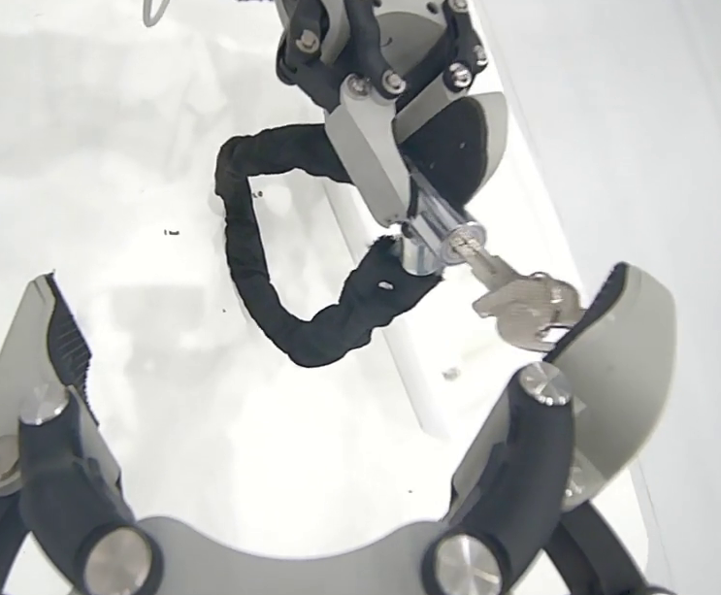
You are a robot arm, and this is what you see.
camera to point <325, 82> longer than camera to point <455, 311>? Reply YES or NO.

NO

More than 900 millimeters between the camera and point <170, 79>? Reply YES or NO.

NO

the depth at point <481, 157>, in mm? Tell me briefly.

Looks like 164 millimeters.

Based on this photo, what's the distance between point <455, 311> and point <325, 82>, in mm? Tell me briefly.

Roughly 309 millimeters.

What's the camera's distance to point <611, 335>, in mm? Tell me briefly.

Roughly 89 millimeters.

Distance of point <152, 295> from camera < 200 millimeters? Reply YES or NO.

NO

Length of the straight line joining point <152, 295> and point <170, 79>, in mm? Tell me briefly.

Roughly 185 millimeters.

